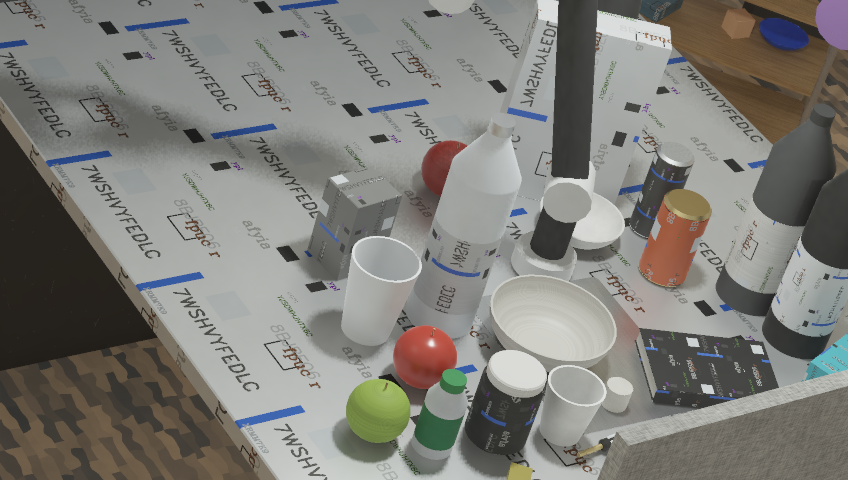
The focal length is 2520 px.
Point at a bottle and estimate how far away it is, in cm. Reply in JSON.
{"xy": [778, 214], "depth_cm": 327.1}
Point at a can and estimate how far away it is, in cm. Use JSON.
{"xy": [660, 183], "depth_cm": 339.0}
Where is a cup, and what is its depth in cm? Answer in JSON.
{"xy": [570, 404], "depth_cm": 300.7}
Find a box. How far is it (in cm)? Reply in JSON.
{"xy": [351, 217], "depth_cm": 314.9}
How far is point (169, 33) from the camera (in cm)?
354.9
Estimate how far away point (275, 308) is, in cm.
313.1
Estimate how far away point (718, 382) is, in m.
3.20
